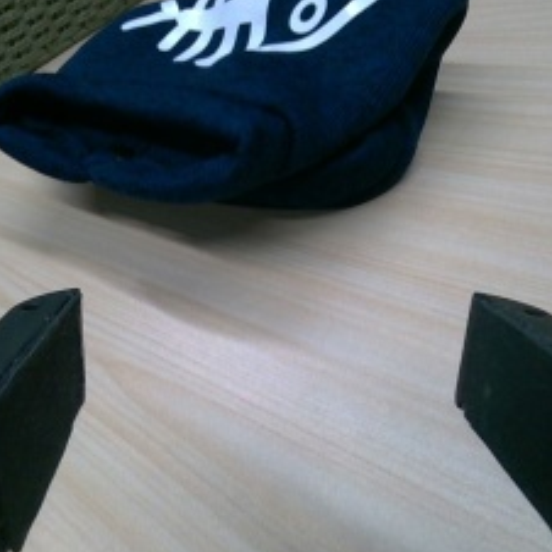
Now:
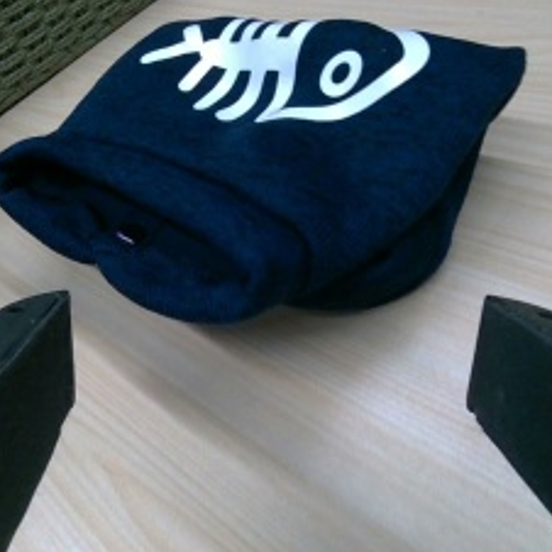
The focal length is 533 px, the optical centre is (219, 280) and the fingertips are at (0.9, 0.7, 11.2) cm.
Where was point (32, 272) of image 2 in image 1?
[20, 220]
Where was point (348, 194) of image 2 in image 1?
[323, 92]
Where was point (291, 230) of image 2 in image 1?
[274, 113]
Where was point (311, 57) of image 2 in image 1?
[280, 5]
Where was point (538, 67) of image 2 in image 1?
[478, 27]
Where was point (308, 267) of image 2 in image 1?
[291, 140]
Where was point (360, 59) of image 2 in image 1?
out of view
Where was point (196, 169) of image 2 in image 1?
[181, 86]
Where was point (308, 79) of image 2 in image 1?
[279, 23]
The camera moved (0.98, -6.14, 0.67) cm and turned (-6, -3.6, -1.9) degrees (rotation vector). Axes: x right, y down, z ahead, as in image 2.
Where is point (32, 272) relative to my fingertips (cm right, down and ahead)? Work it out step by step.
Match in image 1: (20, 220)
Lens distortion: small
Corrected for the turn = (20, 220) rotated by (6, 3.6, 1.9) degrees = (57, 158)
Disparity in y = 158 - 272 = -114 px
Pixels from centre = 158 - 280 = -122 px
Depth = (focal length * move down - pixels from centre * move ahead) / disparity = (533 * (-6.14) - (-122) * 0.67) / (-114) = (-3272.62 - (-81.74)) / (-114) = -3190.88 / (-114) = 28.0 cm
Right of the camera = (x - centre x) * depth / focal length = (32 - 219) * 28.0 / 533 = -9.8 cm
Down from the camera = (y - centre y) * depth / focal length = (272 - 280) * 28.0 / 533 = -0.4 cm
Offset = (right, down, depth) - fingertips = (-9.8, -0.4, 28.0) - (0.9, 0.7, 11.2) = (-10.7, -1.1, 16.8) cm
Between the fingers? no
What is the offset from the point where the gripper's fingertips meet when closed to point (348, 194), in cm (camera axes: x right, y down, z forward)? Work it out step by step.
Match in image 1: (323, 92)
Lens distortion: small
Corrected for the turn = (323, 92) rotated by (6, 3.6, 1.9) degrees = (371, 28)
Disparity in y = 28 - 194 = -166 px
Pixels from centre = 28 - 280 = -252 px
Depth = (focal length * move down - pixels from centre * move ahead) / disparity = (533 * (-6.14) - (-252) * 0.67) / (-166) = (-3272.62 - (-168.84)) / (-166) = -3103.78 / (-166) = 18.7 cm
Right of the camera = (x - centre x) * depth / focal length = (348 - 219) * 18.7 / 533 = 4.5 cm
Down from the camera = (y - centre y) * depth / focal length = (194 - 280) * 18.7 / 533 = -3.0 cm
Offset = (right, down, depth) - fingertips = (4.5, -3.0, 18.7) - (0.9, 0.7, 11.2) = (3.6, -3.7, 7.5) cm
Between the fingers? no
